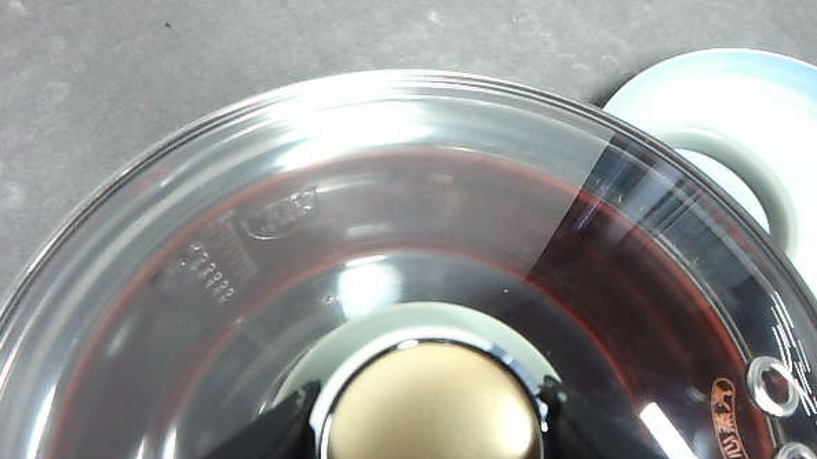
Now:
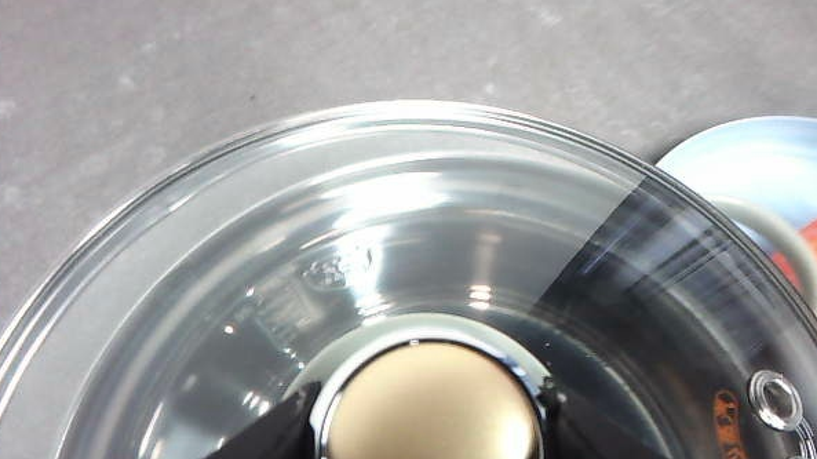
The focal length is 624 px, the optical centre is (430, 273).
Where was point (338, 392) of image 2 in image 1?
moved
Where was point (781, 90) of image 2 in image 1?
[730, 22]
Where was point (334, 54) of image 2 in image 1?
out of view
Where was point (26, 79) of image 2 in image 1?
out of view
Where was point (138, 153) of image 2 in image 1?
[37, 89]
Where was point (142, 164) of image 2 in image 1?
[42, 102]
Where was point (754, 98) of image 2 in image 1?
[703, 30]
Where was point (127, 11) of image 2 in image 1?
out of view
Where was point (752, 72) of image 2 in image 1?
[702, 3]
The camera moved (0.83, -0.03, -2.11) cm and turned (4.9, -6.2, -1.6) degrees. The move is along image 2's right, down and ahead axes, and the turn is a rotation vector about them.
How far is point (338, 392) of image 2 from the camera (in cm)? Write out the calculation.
Same point in image 1: it moved, so can't triangulate
Estimated depth ≈ 10.9 cm
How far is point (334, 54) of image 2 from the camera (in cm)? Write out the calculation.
Same point in image 1: out of view, so can't triangulate
Estimated depth ≈ 44.0 cm
